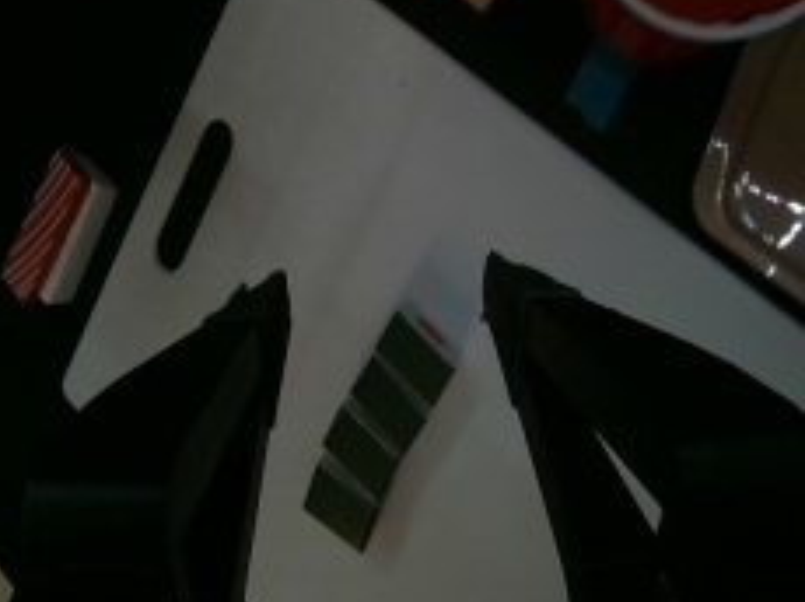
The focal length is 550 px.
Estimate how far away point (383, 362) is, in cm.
29.5
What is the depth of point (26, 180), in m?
0.41
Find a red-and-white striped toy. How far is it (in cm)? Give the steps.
Location: (57, 225)
Opposite edges: (24, 216), (91, 246)
Apparent size = sqrt((91 - 24)^2 + (246 - 216)^2) = 73 px
Physical size: about 4.7 cm
Distance = focal length * physical size / apparent size = 550 * 4.7 / 73 = 35.4 cm
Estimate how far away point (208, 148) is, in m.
0.36
